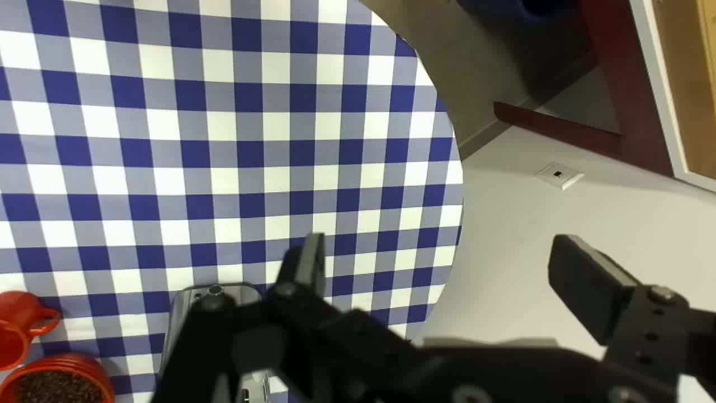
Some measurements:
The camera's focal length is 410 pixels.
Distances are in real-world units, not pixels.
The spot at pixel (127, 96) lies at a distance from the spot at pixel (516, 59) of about 131 centimeters.
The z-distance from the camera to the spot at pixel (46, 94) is 55 centimeters.
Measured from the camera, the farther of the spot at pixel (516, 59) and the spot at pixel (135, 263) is the spot at pixel (516, 59).
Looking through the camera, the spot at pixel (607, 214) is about 96 centimeters away.
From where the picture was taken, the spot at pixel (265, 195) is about 67 centimeters away.
